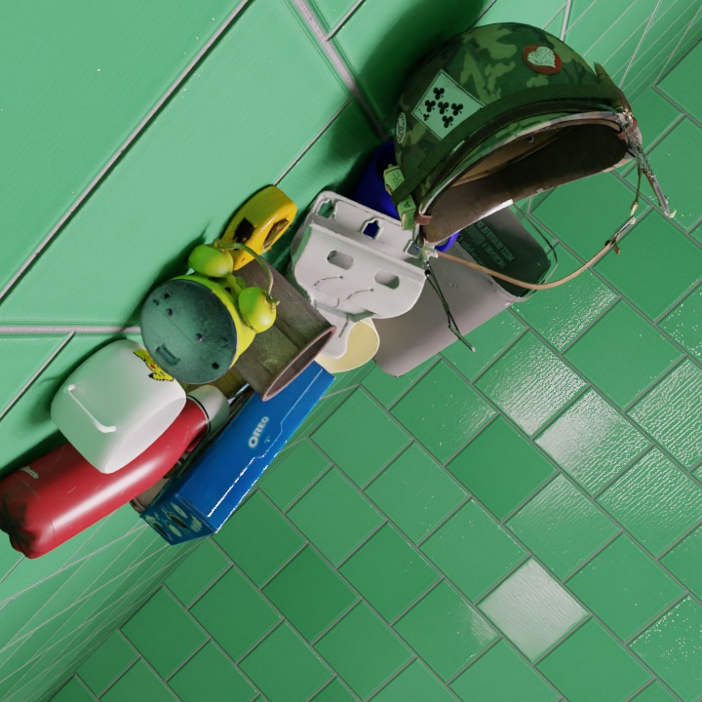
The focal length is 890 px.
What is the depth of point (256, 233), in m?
0.688
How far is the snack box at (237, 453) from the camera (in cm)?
94.4
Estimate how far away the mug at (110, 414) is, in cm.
69.6
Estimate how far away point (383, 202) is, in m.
0.828
